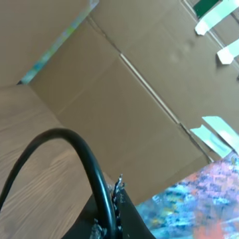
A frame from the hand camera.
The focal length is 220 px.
Operator: Please tell me the depth of the cardboard wall located at column 131, row 99 as seen from the camera.
Robot: 94.6 cm
Operator: Please tell me the depth of the surface at column 184, row 162 as seen from the camera.
Robot: 96.9 cm
Operator: Please tell me the depth of the surface at column 150, row 174 as seen from the camera.
Robot: 102.2 cm
Operator: Please tell me the depth of the surface at column 33, row 110 as seen from the camera.
Robot: 96.4 cm
Operator: Please tell me the depth of the surface at column 100, row 63 as seen from the camera.
Robot: 93.3 cm
Operator: Please tell me the depth of the surface at column 13, row 82 as seen from the camera.
Robot: 93.5 cm
Operator: how far the surface at column 76, row 71 from the cardboard wall located at column 131, row 99
Robot: 28.2 cm
